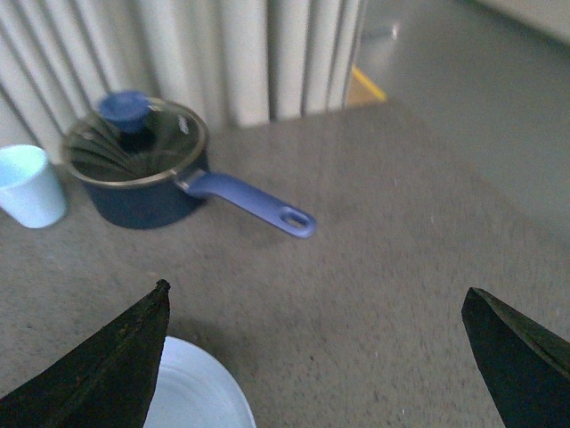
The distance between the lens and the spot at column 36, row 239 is 17 inches.
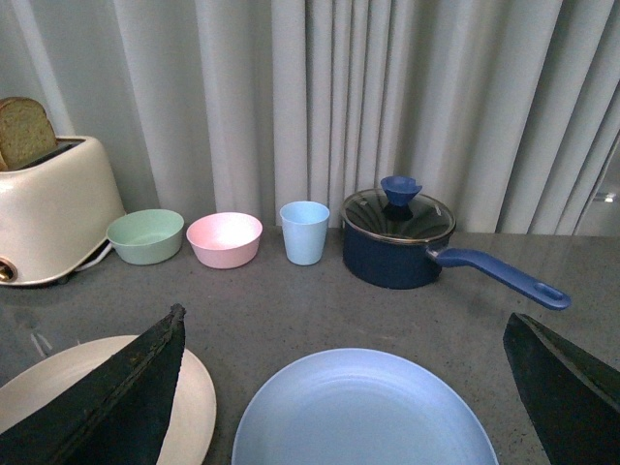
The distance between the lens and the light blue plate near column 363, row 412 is 15 inches.
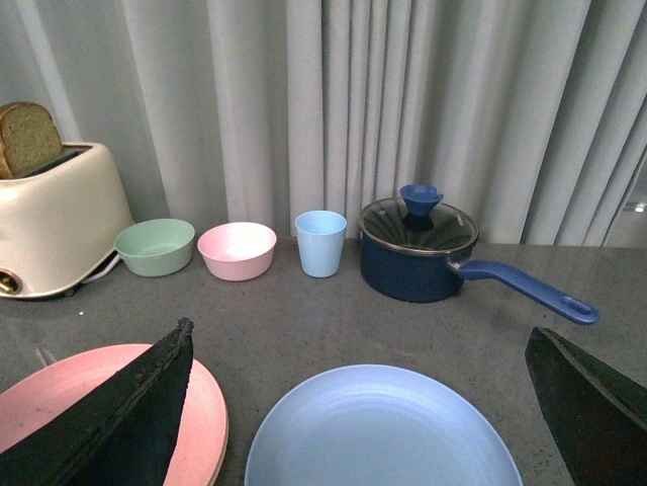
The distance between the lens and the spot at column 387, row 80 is 23 inches.
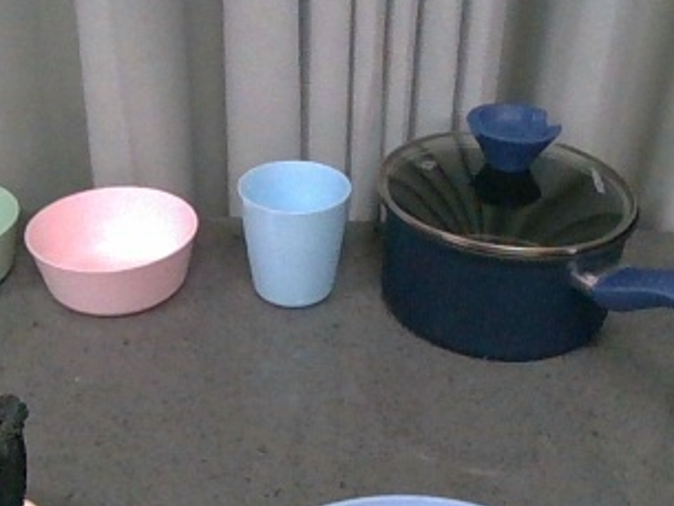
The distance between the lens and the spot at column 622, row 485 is 19 inches.
